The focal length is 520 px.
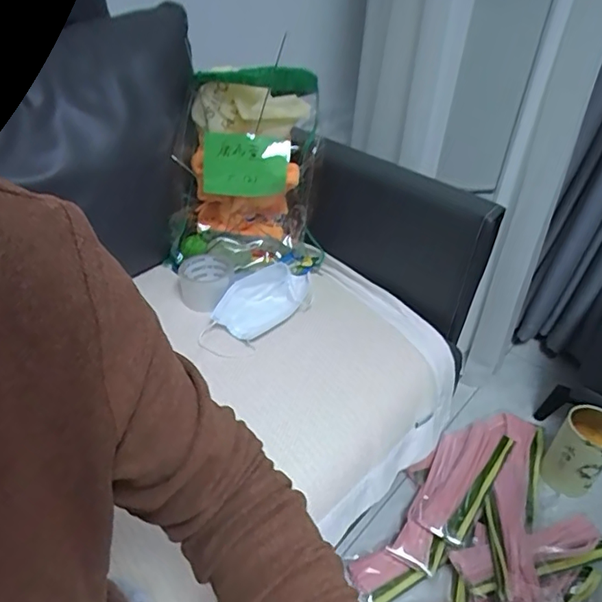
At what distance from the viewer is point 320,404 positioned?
2.453 feet

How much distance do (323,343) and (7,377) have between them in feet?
2.133

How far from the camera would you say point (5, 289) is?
0.218 meters

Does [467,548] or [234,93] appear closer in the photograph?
[234,93]

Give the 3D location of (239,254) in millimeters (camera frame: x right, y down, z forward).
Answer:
(-110, -83, 939)

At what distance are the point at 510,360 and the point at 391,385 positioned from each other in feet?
2.496

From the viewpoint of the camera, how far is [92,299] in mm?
245

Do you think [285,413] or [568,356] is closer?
[285,413]

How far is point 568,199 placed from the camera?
57.75 inches

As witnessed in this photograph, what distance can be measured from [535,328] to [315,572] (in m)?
1.229

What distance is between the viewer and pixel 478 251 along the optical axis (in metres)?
0.862

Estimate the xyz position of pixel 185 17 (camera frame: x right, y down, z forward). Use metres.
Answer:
(-0.199, -0.487, 0.899)

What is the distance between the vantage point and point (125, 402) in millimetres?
271

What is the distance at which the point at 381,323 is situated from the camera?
882 millimetres

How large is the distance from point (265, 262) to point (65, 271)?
28.10 inches

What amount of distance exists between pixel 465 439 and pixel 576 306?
0.545 metres

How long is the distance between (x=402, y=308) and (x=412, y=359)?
9.7 cm

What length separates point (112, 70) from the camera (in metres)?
0.836

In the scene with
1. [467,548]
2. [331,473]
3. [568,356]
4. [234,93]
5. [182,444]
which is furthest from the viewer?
[568,356]

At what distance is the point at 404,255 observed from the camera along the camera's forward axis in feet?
3.452

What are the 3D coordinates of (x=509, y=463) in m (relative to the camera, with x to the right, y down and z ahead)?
(0.439, 0.344, 1.105)

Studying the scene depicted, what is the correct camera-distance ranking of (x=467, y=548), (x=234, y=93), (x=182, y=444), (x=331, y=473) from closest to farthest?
(x=182, y=444)
(x=331, y=473)
(x=234, y=93)
(x=467, y=548)
